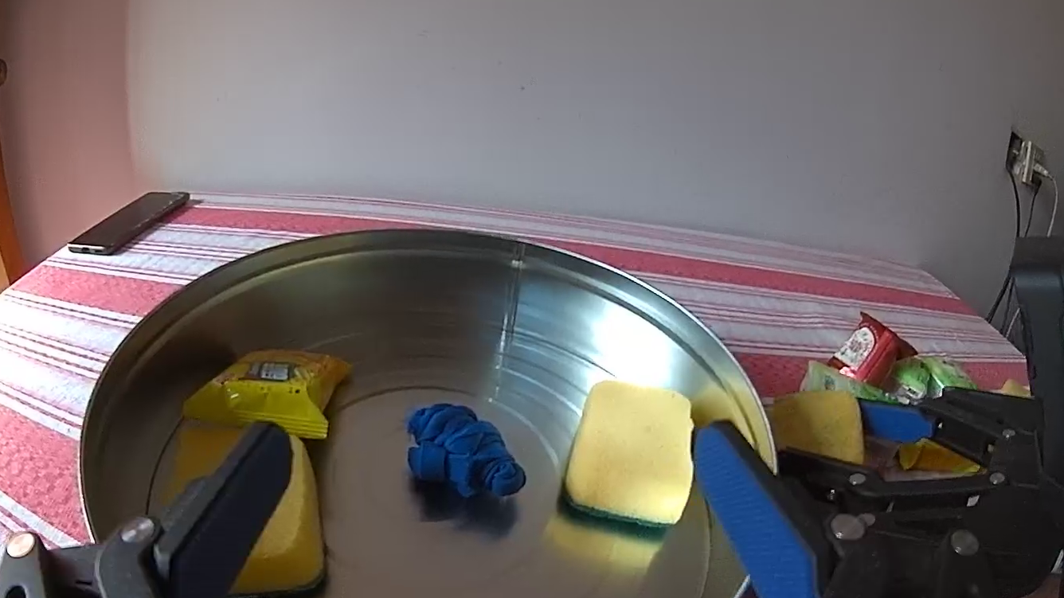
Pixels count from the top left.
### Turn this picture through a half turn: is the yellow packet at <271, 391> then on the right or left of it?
right

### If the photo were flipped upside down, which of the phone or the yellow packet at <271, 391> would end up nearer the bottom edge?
the phone

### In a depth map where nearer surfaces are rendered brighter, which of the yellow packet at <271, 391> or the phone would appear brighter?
the yellow packet

